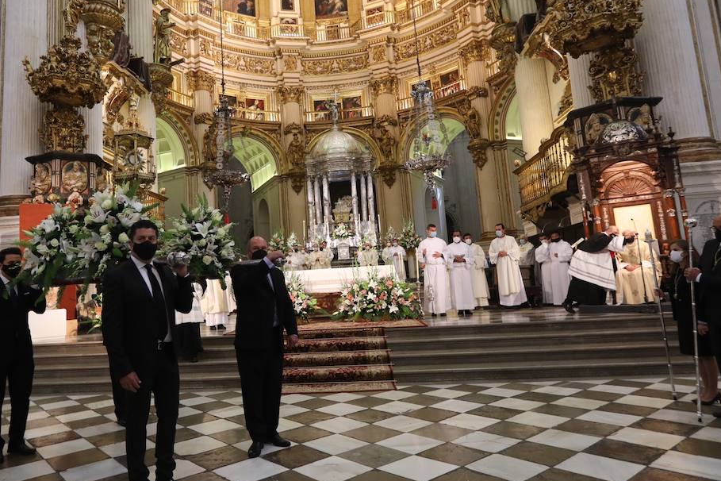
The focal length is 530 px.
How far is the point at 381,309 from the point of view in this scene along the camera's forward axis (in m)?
9.30

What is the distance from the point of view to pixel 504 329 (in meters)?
8.00

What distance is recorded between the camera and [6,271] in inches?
173

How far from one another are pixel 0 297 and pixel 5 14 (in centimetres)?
1010

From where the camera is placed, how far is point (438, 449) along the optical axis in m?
4.22

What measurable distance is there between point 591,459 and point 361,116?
71.0 ft

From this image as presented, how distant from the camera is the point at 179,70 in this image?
69.7 ft

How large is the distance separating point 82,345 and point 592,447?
7.20m

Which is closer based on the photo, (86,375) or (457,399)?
(457,399)

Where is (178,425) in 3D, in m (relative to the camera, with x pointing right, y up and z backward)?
(-1.81, -1.82, -5.16)

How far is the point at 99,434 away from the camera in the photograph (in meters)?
4.85

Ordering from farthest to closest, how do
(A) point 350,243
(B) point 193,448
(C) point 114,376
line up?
(A) point 350,243 → (B) point 193,448 → (C) point 114,376

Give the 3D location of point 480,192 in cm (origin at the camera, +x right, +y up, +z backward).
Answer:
(460, 194, -2162)

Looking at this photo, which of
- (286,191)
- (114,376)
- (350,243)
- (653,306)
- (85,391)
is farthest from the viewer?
(286,191)

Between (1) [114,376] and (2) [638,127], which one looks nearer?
(1) [114,376]

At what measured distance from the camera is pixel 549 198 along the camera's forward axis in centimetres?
1366

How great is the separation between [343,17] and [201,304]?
20.7 m

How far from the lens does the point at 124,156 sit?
14562 millimetres

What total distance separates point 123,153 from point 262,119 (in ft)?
32.3

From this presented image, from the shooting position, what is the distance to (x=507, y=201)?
20953 mm

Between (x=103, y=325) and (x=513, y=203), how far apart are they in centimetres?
1919

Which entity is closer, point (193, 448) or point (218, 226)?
point (193, 448)

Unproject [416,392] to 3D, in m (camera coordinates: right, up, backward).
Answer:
(0.60, -1.74, -6.37)
